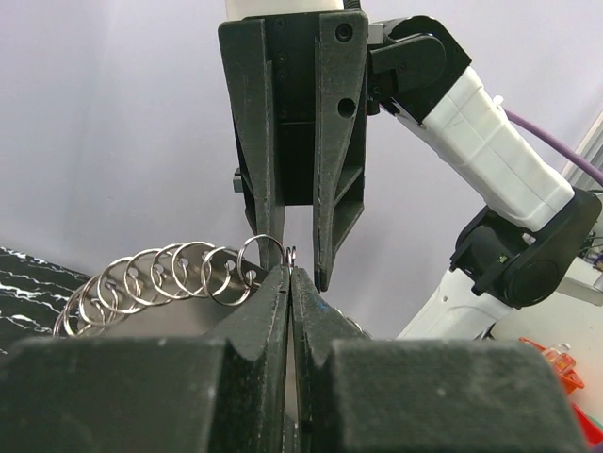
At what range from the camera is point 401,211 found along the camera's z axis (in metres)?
0.673

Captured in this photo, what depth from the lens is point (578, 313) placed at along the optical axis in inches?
95.00

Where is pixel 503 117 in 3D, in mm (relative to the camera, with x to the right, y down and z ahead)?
(175, -94, 305)

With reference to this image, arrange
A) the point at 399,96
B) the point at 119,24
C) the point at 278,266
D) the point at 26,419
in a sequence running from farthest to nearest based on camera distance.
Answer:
the point at 119,24, the point at 399,96, the point at 278,266, the point at 26,419

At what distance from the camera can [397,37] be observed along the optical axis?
0.823 feet

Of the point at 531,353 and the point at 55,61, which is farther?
the point at 55,61

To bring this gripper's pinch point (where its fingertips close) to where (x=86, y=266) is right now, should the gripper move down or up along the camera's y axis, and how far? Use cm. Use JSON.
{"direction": "down", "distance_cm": 5.2}

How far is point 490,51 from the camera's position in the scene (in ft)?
1.888

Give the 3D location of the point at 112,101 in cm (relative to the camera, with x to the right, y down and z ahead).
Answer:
(-29.5, -20.7, 59.4)

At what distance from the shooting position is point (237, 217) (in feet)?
2.197

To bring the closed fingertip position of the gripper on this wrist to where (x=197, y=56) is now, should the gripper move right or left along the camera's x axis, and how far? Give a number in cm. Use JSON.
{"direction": "left", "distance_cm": 14.9}

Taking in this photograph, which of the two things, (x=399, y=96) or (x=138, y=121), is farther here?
(x=138, y=121)

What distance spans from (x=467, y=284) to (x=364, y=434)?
41.2 cm

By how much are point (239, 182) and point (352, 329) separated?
6.18 inches

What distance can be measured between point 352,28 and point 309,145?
0.061m

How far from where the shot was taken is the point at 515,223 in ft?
1.188

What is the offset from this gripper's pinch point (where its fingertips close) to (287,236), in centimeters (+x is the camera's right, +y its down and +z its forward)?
(-1.1, -0.5, 54.1)

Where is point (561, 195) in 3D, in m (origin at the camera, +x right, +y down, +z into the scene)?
(0.248, -0.031, 0.339)

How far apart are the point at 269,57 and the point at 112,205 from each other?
1.885ft

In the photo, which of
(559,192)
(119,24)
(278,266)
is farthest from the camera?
(119,24)

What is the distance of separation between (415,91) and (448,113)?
3.6 cm

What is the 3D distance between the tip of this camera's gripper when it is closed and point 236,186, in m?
0.094

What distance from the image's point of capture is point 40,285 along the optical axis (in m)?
0.615

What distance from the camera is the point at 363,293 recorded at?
0.738m

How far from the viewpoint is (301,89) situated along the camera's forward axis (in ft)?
0.616

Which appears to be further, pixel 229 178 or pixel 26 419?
pixel 229 178
